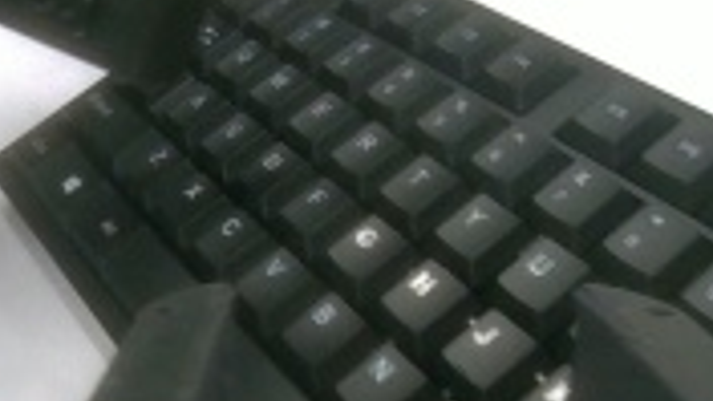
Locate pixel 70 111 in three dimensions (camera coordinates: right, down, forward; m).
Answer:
(-0.084, -0.026, 0.259)

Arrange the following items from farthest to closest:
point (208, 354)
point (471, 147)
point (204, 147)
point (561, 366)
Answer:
point (204, 147) → point (471, 147) → point (561, 366) → point (208, 354)

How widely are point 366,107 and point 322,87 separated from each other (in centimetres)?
1.9

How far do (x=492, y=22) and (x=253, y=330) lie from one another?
3.99 inches

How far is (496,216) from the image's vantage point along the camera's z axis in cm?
18.5

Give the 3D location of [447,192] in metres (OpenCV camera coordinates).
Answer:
(0.020, -0.001, 0.194)

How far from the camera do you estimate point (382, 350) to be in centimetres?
17.0

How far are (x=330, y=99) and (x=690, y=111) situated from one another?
0.277ft

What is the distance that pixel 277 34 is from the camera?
0.831 feet

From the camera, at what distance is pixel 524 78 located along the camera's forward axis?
0.689 ft

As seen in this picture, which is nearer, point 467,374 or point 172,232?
point 467,374

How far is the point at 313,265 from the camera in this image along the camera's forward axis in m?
0.195

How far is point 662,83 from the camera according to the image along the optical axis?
232 mm

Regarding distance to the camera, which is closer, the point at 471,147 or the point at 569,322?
the point at 569,322

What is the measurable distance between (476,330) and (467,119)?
58 millimetres

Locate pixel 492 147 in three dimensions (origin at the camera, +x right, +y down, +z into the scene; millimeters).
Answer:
(30, -11, 199)

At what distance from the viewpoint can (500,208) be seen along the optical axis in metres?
0.186

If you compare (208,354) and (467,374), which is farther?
(467,374)

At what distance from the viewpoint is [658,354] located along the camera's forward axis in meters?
0.083

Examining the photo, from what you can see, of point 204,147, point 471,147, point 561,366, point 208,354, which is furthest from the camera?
point 204,147

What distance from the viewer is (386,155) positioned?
0.678ft

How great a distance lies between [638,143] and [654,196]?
0.015m
